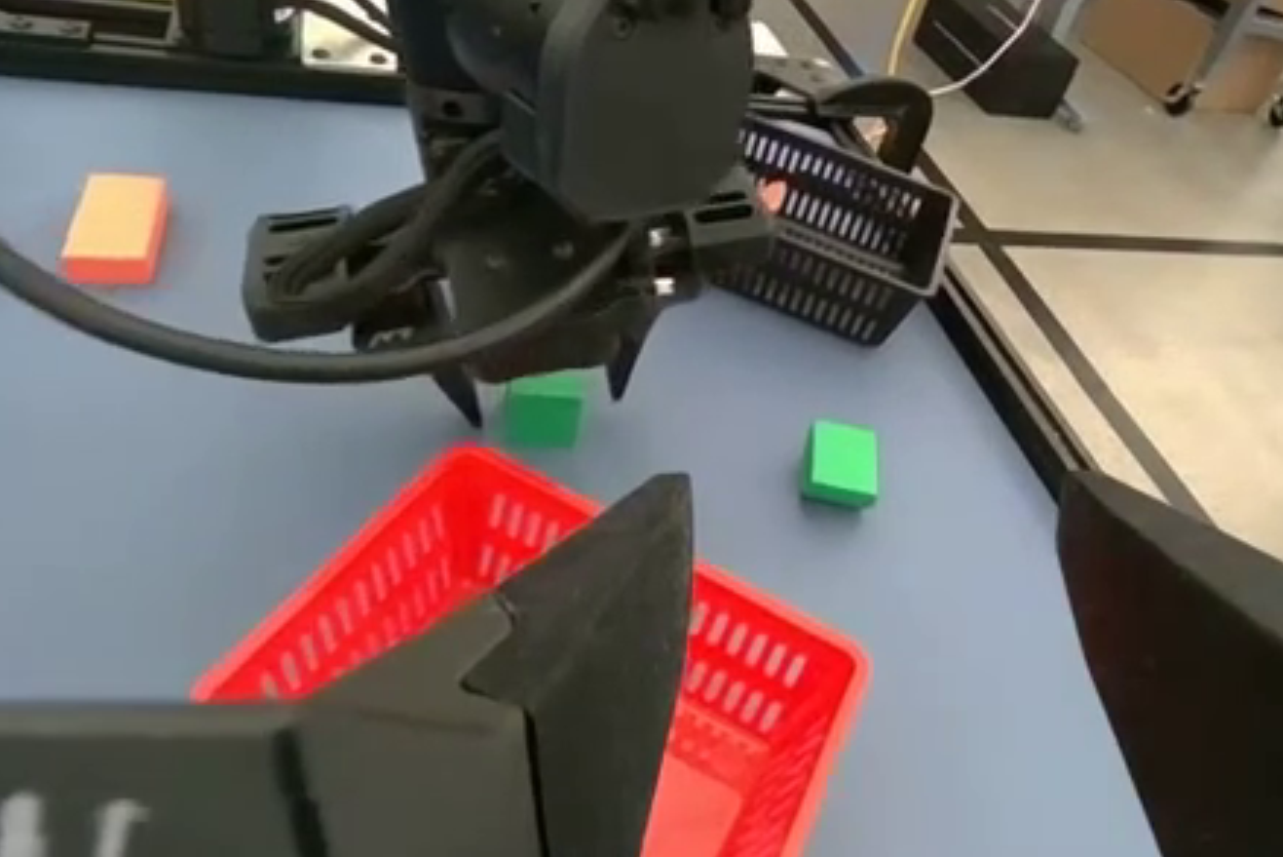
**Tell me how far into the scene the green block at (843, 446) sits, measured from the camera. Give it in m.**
0.406 m

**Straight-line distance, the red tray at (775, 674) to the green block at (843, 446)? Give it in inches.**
4.9 in

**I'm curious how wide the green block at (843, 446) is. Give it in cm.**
3.1 cm

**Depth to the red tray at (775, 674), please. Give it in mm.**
304 mm

